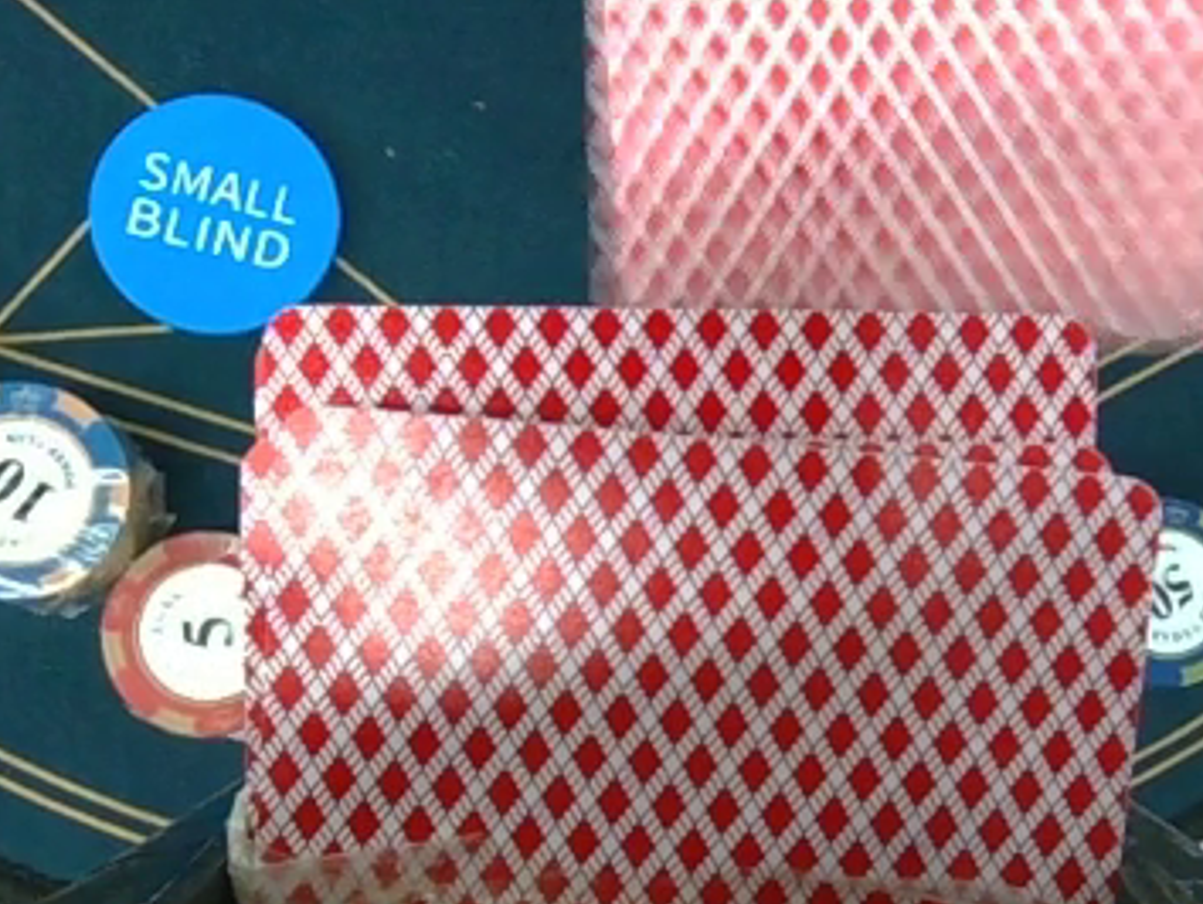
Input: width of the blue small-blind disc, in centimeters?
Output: 5.1 cm
